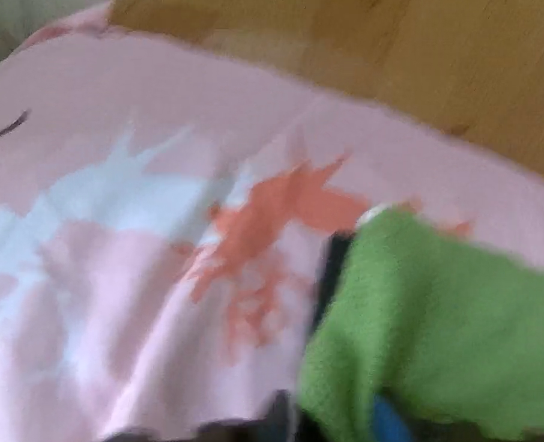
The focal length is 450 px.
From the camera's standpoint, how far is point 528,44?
418 mm

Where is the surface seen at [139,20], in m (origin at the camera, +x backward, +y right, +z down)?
(-0.483, -0.164, -0.243)

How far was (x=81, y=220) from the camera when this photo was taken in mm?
217

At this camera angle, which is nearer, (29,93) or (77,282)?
(77,282)

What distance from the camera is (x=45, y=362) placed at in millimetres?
151

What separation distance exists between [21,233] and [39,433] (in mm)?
107

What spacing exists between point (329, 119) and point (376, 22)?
14.3 cm

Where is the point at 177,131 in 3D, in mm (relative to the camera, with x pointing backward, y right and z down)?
(-311, -68, -64)

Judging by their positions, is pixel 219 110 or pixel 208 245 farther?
pixel 219 110

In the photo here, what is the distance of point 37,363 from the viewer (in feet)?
0.492

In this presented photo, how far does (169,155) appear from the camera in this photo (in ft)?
0.930

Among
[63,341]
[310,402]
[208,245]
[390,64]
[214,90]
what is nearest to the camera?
[310,402]

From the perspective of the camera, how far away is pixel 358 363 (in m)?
0.137

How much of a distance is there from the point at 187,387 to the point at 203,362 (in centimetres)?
1.4

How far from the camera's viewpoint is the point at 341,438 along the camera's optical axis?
0.399ft

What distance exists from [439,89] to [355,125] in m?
0.135

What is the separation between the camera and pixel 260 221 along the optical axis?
0.818ft

